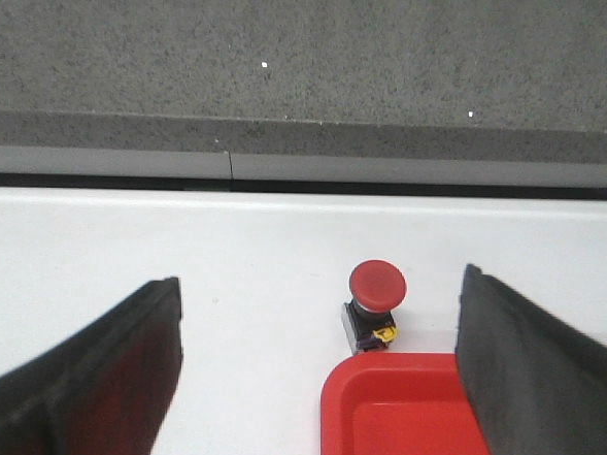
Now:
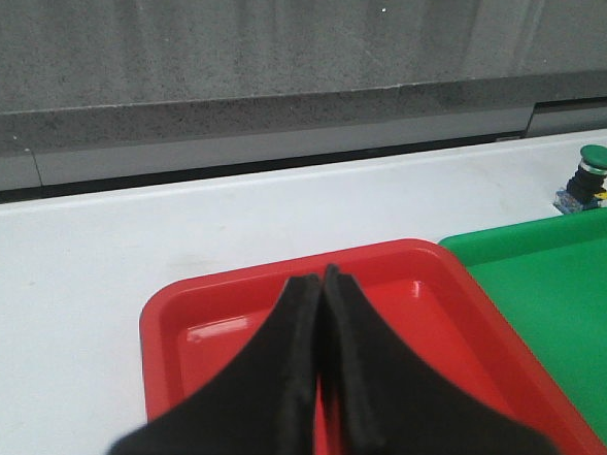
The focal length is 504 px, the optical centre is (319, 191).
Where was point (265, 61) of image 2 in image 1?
[492, 69]
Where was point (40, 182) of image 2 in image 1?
[231, 176]
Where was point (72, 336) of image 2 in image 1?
[250, 383]
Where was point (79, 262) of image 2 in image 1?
[262, 287]
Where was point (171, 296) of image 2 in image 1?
[356, 376]
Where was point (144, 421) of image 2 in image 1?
out of view
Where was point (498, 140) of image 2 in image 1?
out of view
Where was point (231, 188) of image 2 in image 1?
[423, 218]
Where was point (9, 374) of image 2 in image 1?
[190, 414]
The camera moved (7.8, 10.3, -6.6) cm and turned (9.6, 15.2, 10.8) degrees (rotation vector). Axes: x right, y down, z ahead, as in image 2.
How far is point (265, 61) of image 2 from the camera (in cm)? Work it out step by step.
Same point in image 1: (492, 69)
Lens distortion: small
Corrected for the turn = (492, 69) rotated by (-9.6, -15.2, -10.8) degrees = (334, 144)
Disparity in y = 144 - 61 = 83 px
Pixels from centre = 144 - 191 = -47 px
Depth = (focal length * move down - pixels from centre * move ahead) / disparity = (504 * 10.3 - (-47) * (-6.6)) / 83 = (5191.2 - 310.2) / 83 = 4881 / 83 = 58.8 cm
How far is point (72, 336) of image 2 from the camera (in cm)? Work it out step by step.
Same point in image 1: (250, 383)
Lens distortion: small
Corrected for the turn = (250, 383) rotated by (-9.6, -15.2, -10.8) degrees = (146, 530)
Disparity in y = 530 - 336 = 194 px
Pixels from centre = 530 - 191 = 339 px
Depth = (focal length * move down - pixels from centre * move ahead) / disparity = (504 * 10.3 - 339 * (-6.6)) / 194 = (5191.2 - (-2237.4)) / 194 = 7428.6 / 194 = 38.3 cm
